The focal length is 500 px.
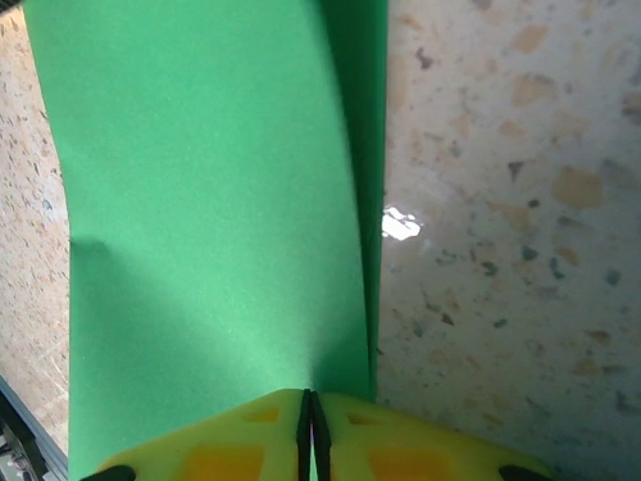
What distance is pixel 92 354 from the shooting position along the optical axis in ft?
0.517

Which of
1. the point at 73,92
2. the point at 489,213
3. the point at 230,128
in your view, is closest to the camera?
the point at 489,213

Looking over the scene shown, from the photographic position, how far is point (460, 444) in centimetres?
6.9

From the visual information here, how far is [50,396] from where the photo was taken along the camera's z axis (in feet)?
0.913

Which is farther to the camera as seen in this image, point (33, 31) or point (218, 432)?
point (33, 31)

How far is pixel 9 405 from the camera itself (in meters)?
0.413

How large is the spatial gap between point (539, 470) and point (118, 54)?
93mm

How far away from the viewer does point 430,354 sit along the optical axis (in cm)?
7.0

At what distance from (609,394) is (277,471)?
1.53 inches

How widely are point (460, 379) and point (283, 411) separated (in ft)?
0.092

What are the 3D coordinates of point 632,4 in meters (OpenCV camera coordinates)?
(0.025, -0.019, 0.039)

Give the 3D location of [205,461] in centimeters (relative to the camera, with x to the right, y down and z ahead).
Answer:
(-1.6, 3.0, 7.0)

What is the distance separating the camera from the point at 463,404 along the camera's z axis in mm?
70

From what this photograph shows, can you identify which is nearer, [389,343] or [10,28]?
[389,343]

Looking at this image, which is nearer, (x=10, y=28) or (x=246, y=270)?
(x=246, y=270)

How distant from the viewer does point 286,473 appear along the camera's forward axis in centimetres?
6.2

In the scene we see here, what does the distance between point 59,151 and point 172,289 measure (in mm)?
49

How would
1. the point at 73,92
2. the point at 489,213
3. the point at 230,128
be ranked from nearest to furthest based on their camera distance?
1. the point at 489,213
2. the point at 230,128
3. the point at 73,92

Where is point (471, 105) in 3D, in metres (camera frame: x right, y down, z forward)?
(0.015, -0.014, 0.051)

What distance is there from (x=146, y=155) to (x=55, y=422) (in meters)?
0.274

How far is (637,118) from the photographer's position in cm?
4.2

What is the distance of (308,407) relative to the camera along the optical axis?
0.082m

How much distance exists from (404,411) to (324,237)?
30 millimetres
